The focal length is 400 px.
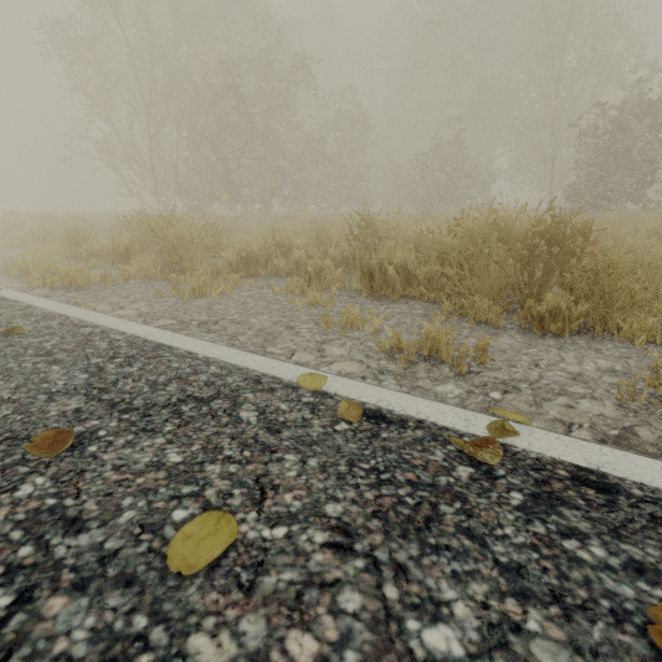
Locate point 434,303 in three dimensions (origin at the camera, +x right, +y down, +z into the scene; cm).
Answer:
(86, -24, 329)

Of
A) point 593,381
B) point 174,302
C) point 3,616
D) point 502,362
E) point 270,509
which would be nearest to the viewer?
point 3,616

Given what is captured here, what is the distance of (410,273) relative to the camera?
140 inches

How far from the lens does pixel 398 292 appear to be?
333 cm

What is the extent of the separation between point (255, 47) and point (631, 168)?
18.6m

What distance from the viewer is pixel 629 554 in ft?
2.47

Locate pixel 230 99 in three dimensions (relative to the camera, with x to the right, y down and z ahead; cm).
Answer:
(-338, -783, 1303)

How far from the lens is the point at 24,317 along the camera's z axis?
2428mm

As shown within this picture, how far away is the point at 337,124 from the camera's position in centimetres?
1833

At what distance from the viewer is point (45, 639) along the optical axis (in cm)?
61

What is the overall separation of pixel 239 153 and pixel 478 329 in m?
14.1

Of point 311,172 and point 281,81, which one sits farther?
point 311,172

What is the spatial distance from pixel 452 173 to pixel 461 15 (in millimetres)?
11852

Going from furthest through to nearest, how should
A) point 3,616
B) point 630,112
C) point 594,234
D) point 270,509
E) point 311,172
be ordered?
point 311,172 > point 630,112 > point 594,234 > point 270,509 > point 3,616

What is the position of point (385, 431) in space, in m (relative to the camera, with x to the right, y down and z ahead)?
(0.16, 0.29, 1.18)

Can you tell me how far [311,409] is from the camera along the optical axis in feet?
4.29

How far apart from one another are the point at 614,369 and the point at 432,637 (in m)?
1.88

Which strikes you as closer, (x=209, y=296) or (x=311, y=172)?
(x=209, y=296)

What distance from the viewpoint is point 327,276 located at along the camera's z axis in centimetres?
385

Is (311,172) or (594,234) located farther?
(311,172)

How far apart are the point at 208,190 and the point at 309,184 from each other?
19.8ft

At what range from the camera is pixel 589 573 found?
0.71m

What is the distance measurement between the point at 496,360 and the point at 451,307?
929mm
